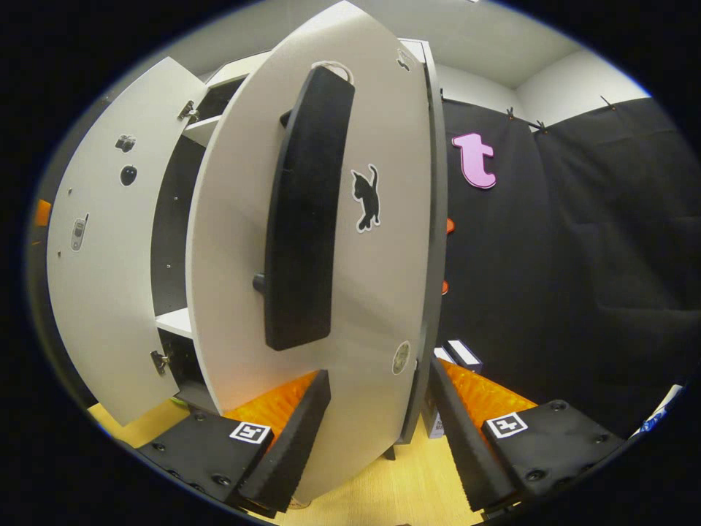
Euclidean distance pixel [235, 134] to pixel [474, 242] (centimetres) ... 86.1
pixel [452, 197] observed depth (centimetres) ... 79.0
sensor-to-pixel [456, 416] distance (centimetres) ... 7.4
pixel [235, 134] observed depth (centimetres) ... 9.4
pixel [234, 364] distance to camera (centimetres) ... 10.4
pixel [487, 161] range from camera (centimetres) ... 77.5
pixel [236, 246] vs pixel [474, 242] farther ... pixel [474, 242]
